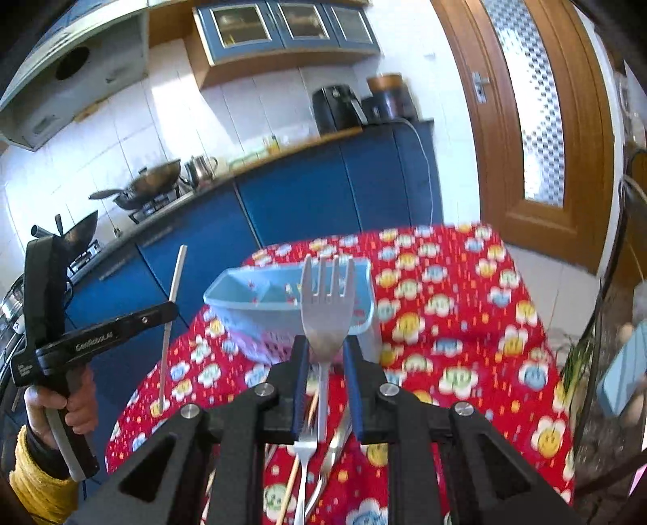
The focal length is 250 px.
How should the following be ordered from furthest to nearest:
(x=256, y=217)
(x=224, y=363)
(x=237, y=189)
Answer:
(x=256, y=217) → (x=237, y=189) → (x=224, y=363)

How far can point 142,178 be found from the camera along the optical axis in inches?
25.32

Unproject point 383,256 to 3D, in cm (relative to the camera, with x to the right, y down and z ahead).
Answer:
(10.5, -4.3, 43.6)

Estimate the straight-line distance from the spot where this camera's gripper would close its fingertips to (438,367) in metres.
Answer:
0.172

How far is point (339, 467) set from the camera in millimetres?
174

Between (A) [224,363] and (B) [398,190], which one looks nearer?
(A) [224,363]

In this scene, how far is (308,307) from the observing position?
13.1 centimetres

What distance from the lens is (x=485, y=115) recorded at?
892 mm

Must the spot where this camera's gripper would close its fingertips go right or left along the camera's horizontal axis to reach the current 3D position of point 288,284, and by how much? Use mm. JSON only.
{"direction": "left", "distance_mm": 43}

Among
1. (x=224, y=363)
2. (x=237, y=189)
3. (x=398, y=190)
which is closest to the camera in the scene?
(x=224, y=363)

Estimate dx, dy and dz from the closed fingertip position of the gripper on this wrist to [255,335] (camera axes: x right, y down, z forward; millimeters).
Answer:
(-78, 25, 136)

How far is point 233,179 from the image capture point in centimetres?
73.2

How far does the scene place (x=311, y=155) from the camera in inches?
34.11

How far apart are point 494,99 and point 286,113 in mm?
1175

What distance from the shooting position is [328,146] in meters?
0.892

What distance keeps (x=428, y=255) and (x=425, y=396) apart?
0.256 metres

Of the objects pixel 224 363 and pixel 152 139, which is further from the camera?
pixel 152 139

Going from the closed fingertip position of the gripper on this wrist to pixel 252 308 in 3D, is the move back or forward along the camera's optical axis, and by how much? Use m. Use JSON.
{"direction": "forward", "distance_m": 0.103}

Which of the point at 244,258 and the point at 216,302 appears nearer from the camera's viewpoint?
the point at 216,302

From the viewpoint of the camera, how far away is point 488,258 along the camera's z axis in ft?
1.123

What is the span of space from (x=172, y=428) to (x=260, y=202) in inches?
33.15

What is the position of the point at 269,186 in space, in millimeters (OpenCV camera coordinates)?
(-193, -328, 811)

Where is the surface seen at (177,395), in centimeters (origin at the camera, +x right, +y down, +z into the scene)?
(-21.7, 17.1, 29.1)

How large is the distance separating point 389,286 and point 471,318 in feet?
0.440

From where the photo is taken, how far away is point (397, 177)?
1.176 m

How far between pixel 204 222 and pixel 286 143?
0.646 metres

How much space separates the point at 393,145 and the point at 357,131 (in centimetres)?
28.3
